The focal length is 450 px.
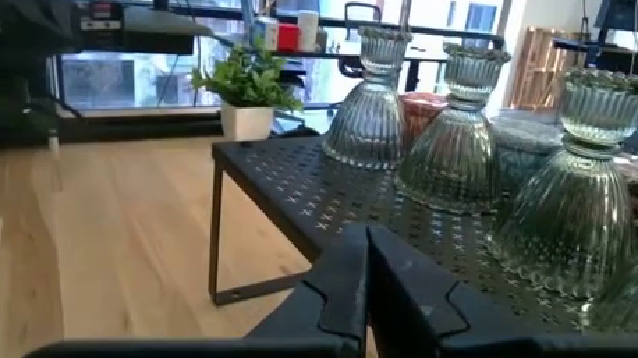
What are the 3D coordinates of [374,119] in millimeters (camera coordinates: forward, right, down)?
(318, 39, -42)

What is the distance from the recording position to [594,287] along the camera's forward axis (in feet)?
0.609

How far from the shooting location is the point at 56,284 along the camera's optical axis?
0.374 m

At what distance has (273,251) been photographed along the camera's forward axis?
46.0 cm

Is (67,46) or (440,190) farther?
(67,46)

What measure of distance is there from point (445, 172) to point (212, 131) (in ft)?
1.937

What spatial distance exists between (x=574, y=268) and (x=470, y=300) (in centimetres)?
14.8

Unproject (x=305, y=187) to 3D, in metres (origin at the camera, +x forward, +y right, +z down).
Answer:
(0.277, -0.008, 0.005)

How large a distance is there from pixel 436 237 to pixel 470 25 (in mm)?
5189

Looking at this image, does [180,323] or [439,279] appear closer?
[439,279]

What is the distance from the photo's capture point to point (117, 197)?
20.85 inches

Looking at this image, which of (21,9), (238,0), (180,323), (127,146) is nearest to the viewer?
(180,323)

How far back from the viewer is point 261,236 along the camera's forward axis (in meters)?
0.483

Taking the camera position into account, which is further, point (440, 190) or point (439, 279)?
point (440, 190)

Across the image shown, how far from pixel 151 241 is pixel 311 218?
27.1cm

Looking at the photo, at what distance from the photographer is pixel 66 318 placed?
1.122 ft

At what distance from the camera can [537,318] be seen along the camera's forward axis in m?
0.179

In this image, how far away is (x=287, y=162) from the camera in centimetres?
31.2

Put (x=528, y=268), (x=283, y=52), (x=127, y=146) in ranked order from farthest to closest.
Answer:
(x=283, y=52) > (x=127, y=146) > (x=528, y=268)

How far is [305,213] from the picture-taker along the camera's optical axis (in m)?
0.243

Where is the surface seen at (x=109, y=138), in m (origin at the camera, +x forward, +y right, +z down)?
(0.709, -0.327, -0.064)

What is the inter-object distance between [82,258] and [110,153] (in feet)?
0.906

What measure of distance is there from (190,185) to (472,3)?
4.939 m
